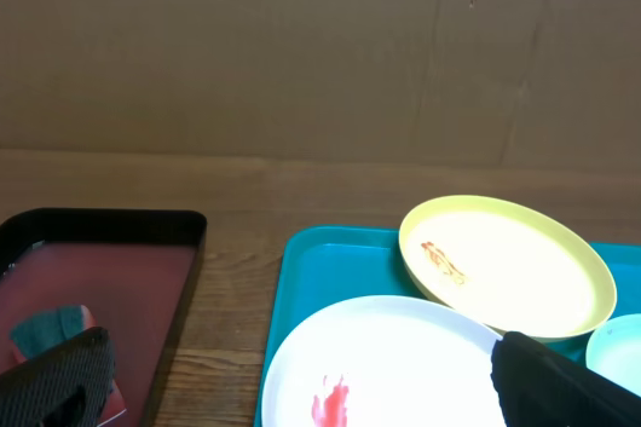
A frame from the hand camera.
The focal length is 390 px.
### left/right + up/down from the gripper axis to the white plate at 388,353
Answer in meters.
0.062 right, 0.150 down

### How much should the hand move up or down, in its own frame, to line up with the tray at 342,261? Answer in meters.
0.147 down

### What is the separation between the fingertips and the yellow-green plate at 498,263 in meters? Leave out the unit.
0.350

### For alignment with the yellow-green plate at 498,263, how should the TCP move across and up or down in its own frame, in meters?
0.192 right, 0.144 down

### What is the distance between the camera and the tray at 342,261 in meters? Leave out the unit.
0.394

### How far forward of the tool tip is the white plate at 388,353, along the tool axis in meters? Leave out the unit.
0.143

